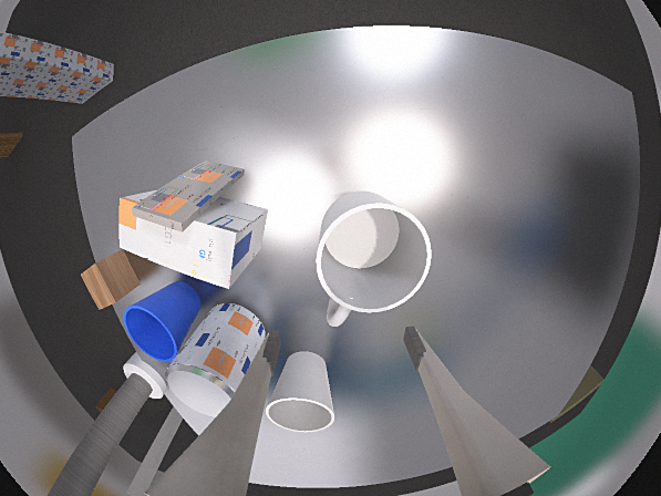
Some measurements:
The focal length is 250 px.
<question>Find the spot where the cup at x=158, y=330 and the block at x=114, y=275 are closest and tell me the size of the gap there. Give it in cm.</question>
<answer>4.2 centimetres</answer>
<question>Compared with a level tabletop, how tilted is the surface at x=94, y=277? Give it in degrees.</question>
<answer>1°</answer>
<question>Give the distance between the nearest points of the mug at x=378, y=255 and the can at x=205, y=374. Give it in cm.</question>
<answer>8.4 centimetres</answer>
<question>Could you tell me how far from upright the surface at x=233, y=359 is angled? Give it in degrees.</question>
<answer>0°</answer>
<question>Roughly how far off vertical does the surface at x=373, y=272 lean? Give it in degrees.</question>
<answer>0°</answer>
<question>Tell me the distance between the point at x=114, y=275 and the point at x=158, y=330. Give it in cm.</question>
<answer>8.9 centimetres</answer>
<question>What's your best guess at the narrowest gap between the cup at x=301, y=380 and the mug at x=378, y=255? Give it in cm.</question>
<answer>7.8 centimetres</answer>
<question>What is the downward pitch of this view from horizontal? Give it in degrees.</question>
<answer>71°</answer>
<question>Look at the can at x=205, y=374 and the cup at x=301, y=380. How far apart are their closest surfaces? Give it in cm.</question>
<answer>2.7 centimetres</answer>
